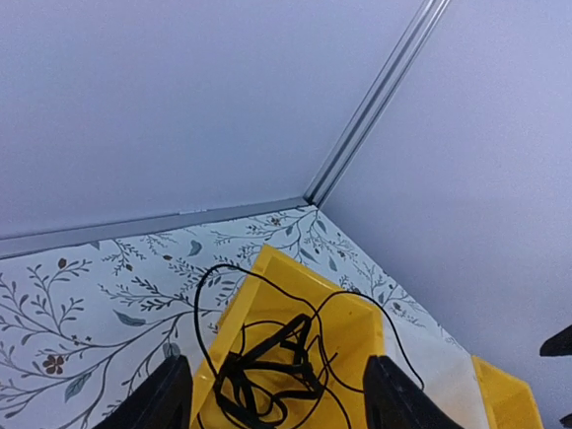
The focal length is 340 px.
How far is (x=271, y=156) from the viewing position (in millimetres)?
461

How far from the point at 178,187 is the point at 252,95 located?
13.4 centimetres

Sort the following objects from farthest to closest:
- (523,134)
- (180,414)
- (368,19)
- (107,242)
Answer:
(523,134) → (368,19) → (107,242) → (180,414)

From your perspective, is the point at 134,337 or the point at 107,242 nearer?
the point at 134,337

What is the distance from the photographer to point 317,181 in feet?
2.004

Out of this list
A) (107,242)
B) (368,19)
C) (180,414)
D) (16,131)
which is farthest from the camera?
(368,19)

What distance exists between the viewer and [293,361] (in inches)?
10.26

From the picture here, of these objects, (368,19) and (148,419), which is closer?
(148,419)

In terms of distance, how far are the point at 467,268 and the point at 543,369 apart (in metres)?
0.234

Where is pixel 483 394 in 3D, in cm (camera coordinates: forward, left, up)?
(24.3, -18.2, -16.7)

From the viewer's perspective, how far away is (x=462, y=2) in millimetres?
430

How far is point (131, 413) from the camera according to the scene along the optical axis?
6.1 cm

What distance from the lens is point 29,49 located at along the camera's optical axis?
15.9cm

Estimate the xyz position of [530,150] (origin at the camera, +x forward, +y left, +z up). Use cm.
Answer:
(41.1, -37.0, 9.3)

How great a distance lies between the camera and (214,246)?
36.6cm

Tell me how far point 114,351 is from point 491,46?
616 millimetres

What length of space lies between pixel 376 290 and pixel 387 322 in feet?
0.638

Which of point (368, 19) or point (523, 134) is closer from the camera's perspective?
point (368, 19)

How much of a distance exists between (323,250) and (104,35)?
15.04 inches

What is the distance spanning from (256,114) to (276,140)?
0.070m

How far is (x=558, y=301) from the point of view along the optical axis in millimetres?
396

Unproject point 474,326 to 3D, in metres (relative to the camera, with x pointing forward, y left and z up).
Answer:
(0.480, -0.314, -0.189)

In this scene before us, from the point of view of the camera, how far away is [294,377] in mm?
259
